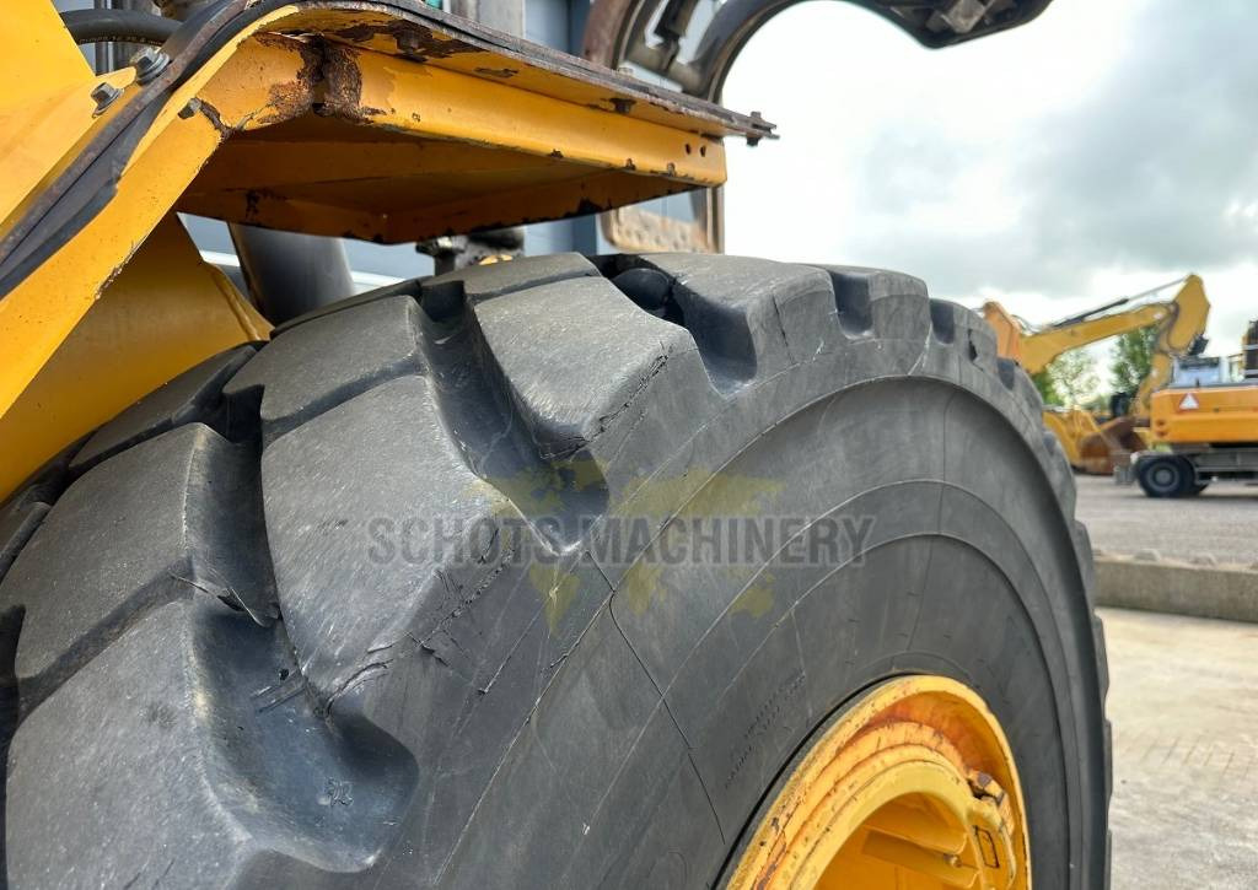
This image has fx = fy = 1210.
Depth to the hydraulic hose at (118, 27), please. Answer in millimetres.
Approx. 1768 millimetres
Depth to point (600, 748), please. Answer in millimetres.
Approx. 1300 millimetres
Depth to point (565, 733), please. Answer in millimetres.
Approx. 1270 millimetres
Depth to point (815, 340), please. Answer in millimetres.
Approx. 1565 millimetres
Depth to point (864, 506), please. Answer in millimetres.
Approx. 1673 millimetres
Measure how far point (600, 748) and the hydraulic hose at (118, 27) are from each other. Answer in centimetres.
Approx. 126.9 centimetres
